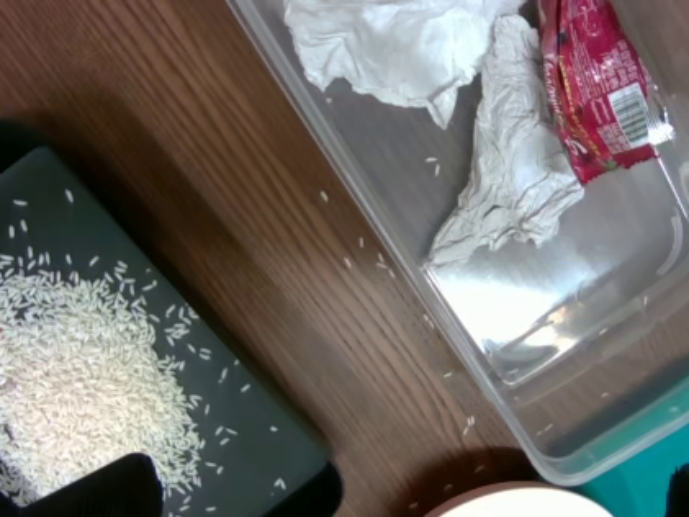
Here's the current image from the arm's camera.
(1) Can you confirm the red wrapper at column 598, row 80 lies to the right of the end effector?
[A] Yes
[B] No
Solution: A
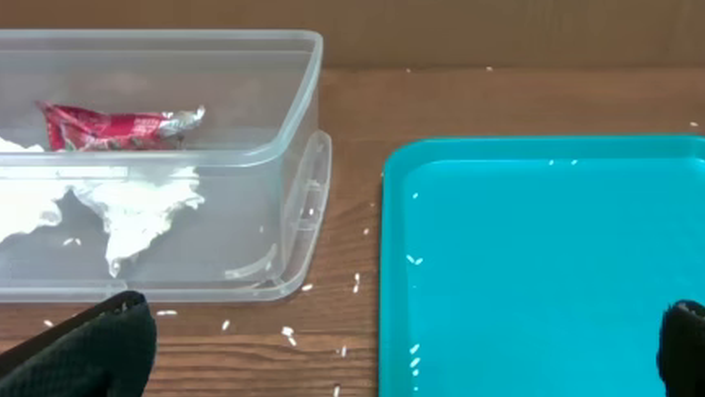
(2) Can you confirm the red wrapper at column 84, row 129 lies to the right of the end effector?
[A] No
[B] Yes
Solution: A
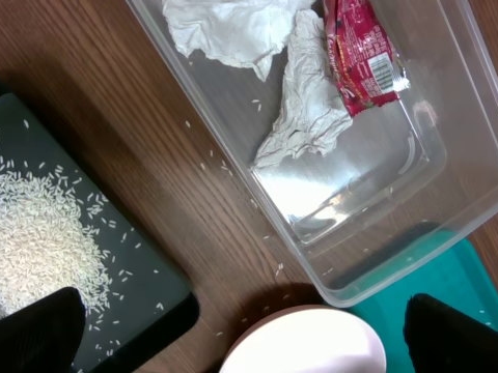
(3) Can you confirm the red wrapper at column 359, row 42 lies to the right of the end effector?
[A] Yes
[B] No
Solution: A
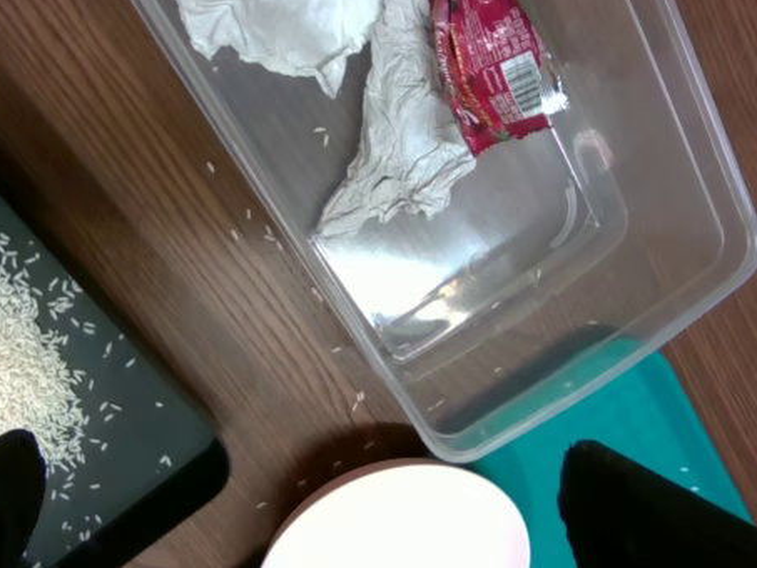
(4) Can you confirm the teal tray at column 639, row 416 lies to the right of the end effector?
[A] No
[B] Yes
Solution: B
